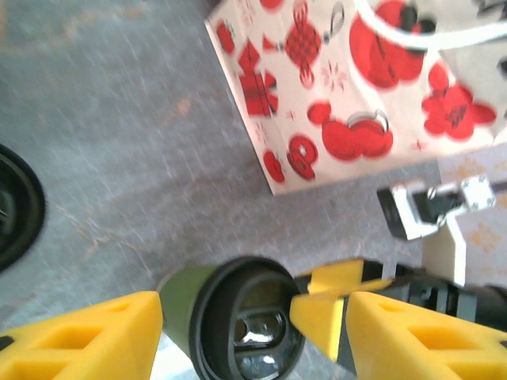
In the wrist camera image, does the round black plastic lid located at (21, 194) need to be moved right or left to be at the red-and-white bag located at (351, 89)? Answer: right
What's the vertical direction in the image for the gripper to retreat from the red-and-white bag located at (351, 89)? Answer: down
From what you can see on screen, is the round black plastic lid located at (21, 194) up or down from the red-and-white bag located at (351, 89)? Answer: down
